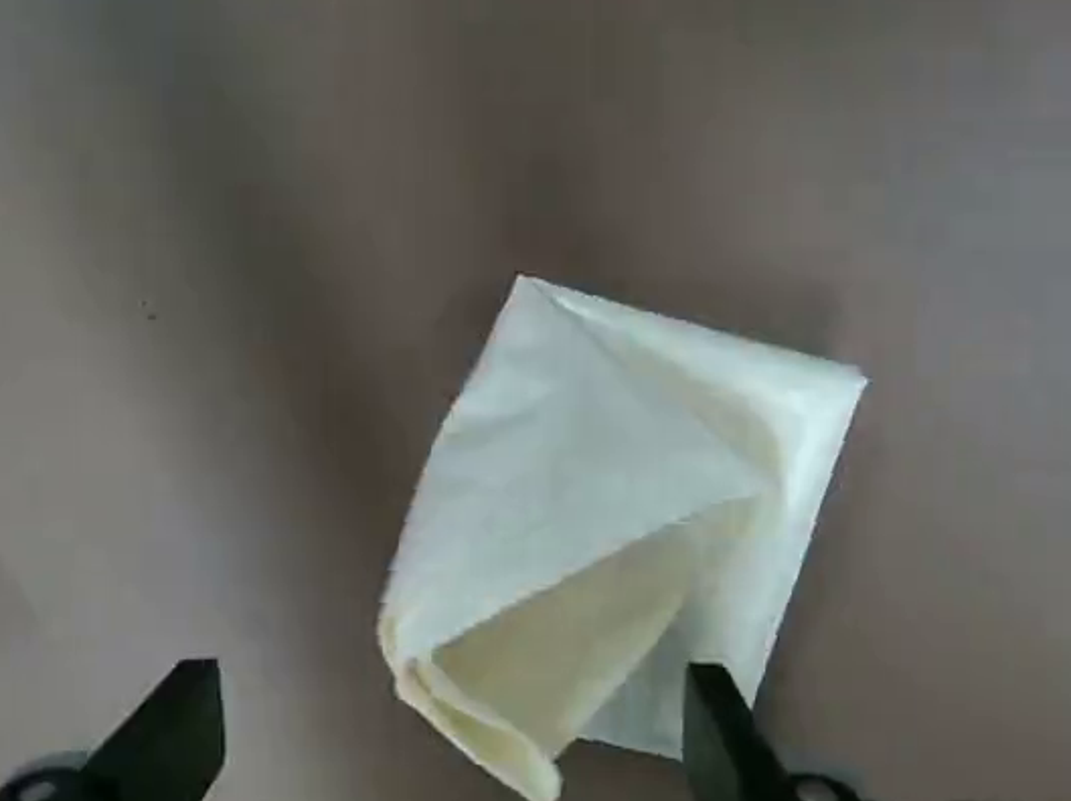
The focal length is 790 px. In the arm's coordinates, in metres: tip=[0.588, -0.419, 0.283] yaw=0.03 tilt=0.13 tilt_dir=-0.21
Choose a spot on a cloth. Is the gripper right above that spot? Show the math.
Cloth: pixel (628, 468)
Going straight down, the gripper lands at: (426, 432)
Gap right in the image ≈ 0.097 m
Gap up in the image ≈ -0.010 m
Image right, in the arm's axes = (cos(yaw), sin(yaw)) = (cos(0.03), sin(0.03)) = (1.000, 0.030)
Image up, in the arm's axes = (-sin(yaw), cos(yaw)) = (-0.030, 1.000)
Move = gap right · image right + gap up · image up = 0.097 · (1.000, 0.030) + (-0.010) · (-0.030, 1.000) = (0.097, -0.007) m
New position = tip + move = (0.588, -0.419) + (0.097, -0.007) = (0.685, -0.426) m
Distance to move = √(0.097² + (-0.007)²) = 0.097 m
Lined up (within 0.02 m)? 0.097 ≥ 0.02, so no
